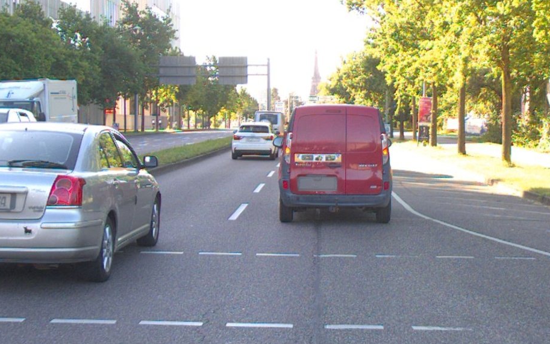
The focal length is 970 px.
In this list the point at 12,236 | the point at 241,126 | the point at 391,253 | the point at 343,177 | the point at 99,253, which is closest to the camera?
the point at 12,236

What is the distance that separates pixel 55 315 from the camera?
8033 millimetres

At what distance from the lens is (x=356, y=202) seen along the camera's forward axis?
14.2m

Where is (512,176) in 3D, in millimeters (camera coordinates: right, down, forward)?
(6523, 135, 26469)

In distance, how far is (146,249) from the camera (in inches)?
452

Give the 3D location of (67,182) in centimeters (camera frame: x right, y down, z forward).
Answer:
(-174, 8, 832)

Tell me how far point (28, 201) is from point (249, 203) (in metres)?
10.7

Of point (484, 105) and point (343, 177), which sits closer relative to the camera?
point (343, 177)

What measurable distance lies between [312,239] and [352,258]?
1.93 m

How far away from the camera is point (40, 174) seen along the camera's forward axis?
835 cm

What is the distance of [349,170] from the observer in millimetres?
14243

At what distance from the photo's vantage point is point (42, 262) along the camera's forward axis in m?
8.04

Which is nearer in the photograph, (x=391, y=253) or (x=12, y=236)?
(x=12, y=236)

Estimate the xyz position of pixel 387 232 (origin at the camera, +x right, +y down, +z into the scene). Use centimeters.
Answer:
(163, 83, 1405)

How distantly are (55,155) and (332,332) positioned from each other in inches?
121

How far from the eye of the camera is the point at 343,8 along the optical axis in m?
52.3

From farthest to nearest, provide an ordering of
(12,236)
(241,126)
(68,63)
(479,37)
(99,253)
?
(68,63), (241,126), (479,37), (99,253), (12,236)

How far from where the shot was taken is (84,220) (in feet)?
27.7

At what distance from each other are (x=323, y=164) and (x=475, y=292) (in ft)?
17.4

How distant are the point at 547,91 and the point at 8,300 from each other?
48.3 metres

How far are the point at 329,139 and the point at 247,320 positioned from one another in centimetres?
664

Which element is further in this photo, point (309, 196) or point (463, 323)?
point (309, 196)

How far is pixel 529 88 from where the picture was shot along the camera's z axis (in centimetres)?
5532
